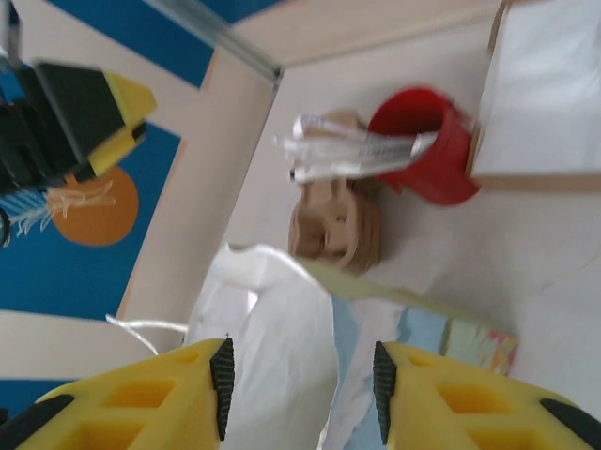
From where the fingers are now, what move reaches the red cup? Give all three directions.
12.3 cm to the right / 0.2 cm up / 35.0 cm forward.
